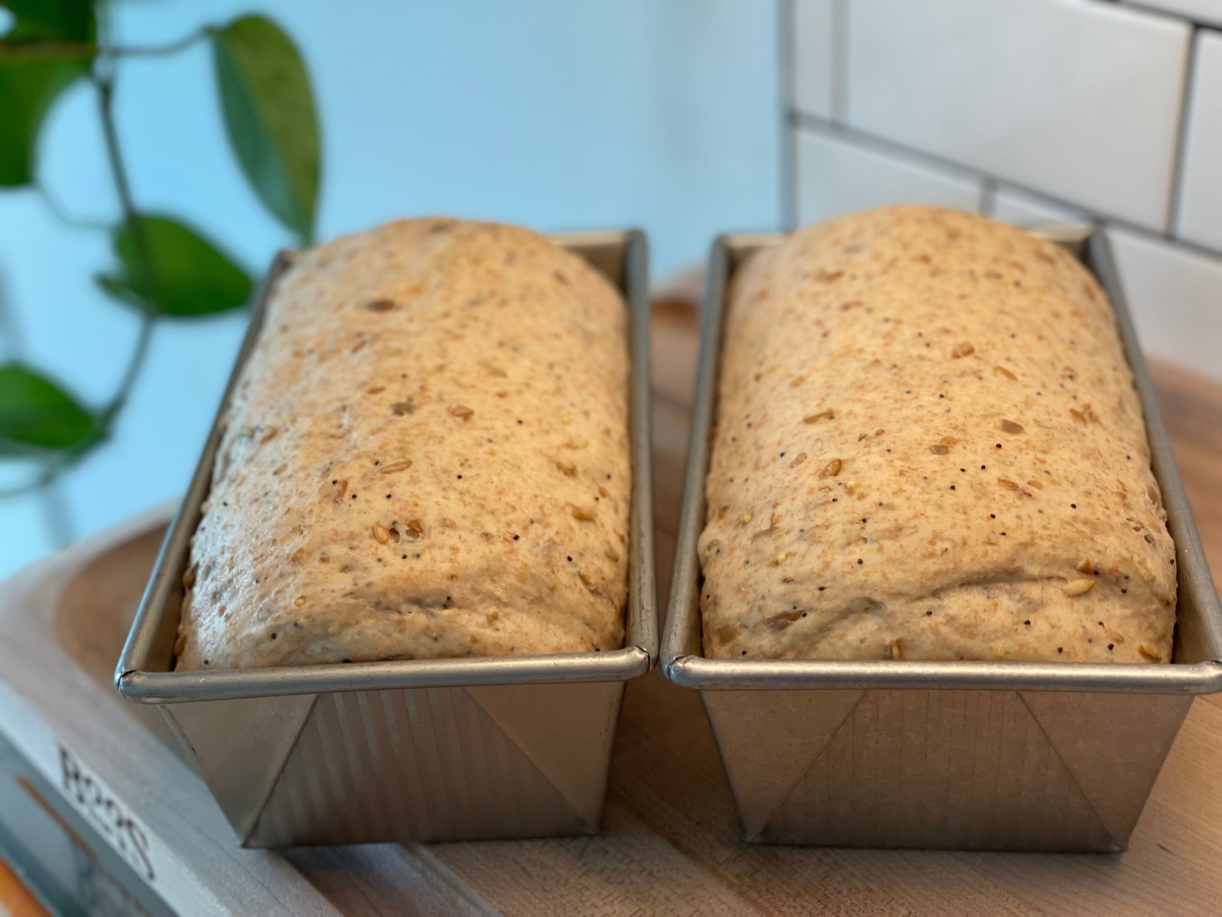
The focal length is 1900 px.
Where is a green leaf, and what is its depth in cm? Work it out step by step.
Position in the image: (269, 116)
Endpoints: (245, 16), (303, 241)
Size in the image = √((303 - 245)² + (241 - 16)²) = 232 px
Physical size ≈ 8.0 cm
Depth = focal length × physical size / size in the image = 1900 × 8.0 / 232 = 65.5 cm
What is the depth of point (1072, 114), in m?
0.633
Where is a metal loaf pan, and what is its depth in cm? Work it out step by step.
Position in the image: (413, 706)
Endpoints: (222, 804), (653, 529)
Size in the image = √((653 - 222)² + (804 - 529)²) = 511 px
Physical size ≈ 12.6 cm
Depth = focal length × physical size / size in the image = 1900 × 12.6 / 511 = 46.8 cm
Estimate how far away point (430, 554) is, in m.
0.475
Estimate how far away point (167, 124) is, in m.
0.883
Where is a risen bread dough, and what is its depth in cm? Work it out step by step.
Position in the image: (930, 456)
Endpoints: (743, 269), (1168, 658)
Size in the image = √((1168 - 743)² + (658 - 269)²) = 576 px
Physical size ≈ 14.8 cm
Depth = focal length × physical size / size in the image = 1900 × 14.8 / 576 = 48.8 cm
